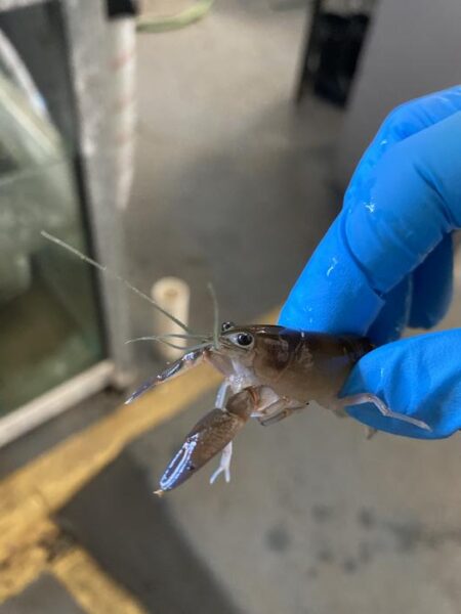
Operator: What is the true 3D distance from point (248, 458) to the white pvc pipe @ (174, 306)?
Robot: The distance separating point (248, 458) and the white pvc pipe @ (174, 306) is roughly 16.3 cm.
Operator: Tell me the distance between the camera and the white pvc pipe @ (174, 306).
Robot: The estimated depth of the white pvc pipe @ (174, 306) from the camera is 91.0 cm.
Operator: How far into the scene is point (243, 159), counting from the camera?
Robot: The image puts point (243, 159) at a depth of 127.1 cm.
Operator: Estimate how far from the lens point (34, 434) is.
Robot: The z-distance from the camera to point (34, 434) is 88.5 cm.
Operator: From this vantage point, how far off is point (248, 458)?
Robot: From the viewpoint of this photo, point (248, 458) is 86.3 cm away.
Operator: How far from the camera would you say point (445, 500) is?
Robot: In camera coordinates, point (445, 500) has a depth of 84.7 cm.
